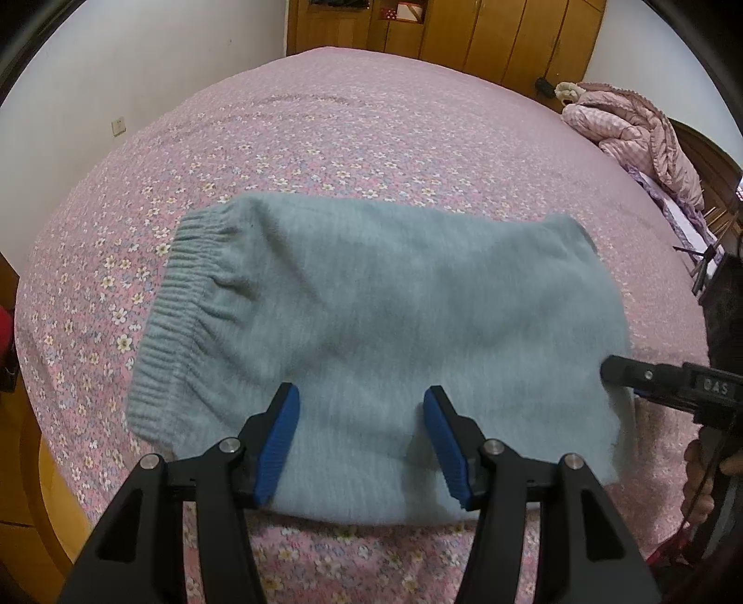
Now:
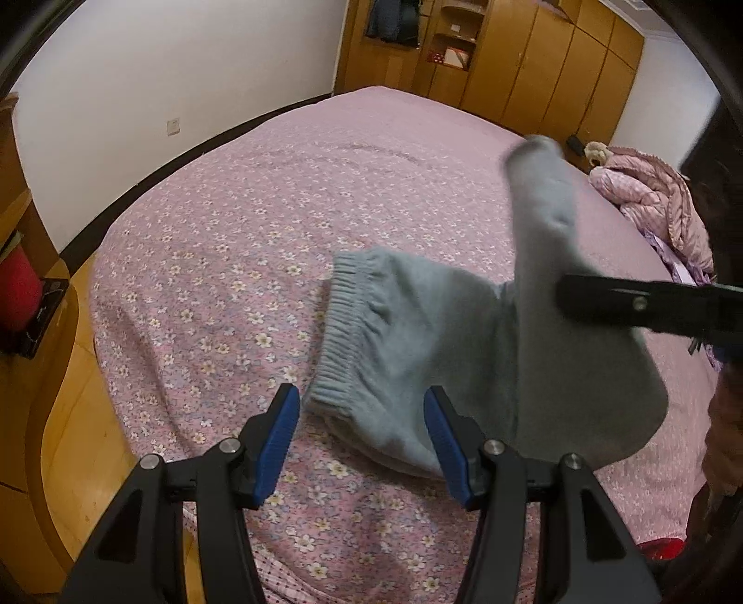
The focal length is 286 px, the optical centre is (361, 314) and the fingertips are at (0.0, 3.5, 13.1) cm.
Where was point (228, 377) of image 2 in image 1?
[100, 391]
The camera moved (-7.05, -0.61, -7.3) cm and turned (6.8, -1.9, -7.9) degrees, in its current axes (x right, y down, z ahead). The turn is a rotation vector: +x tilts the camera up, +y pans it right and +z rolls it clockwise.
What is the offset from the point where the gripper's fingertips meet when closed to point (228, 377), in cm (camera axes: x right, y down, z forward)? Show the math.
Same point in image 1: (100, 391)
Lens distortion: too large to triangulate
Estimated depth ≈ 19.1 cm
Right of the camera ≈ -9.8 cm
Down from the camera ≈ 4.6 cm
From the fingertips = (right, down, depth) - fingertips = (-9.8, 4.6, 19.1) - (0.0, 3.5, 13.1) = (-9.8, 1.1, 6.0) cm
Between the fingers? no
